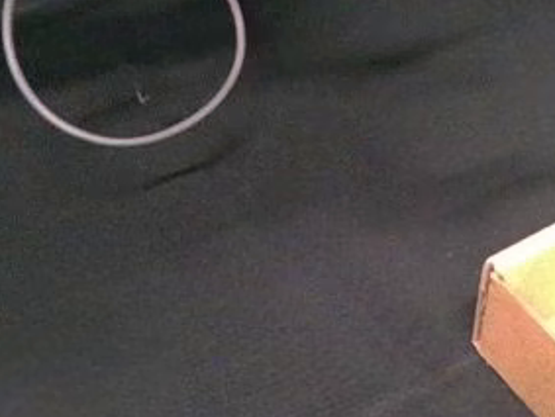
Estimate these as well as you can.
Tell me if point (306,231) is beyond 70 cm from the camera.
No
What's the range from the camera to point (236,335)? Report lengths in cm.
24.9 cm
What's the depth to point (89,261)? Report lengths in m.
0.275 m
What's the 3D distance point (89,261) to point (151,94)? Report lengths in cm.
9.3 cm
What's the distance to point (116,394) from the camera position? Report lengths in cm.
23.6 cm
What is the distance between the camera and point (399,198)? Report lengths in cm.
28.7 cm
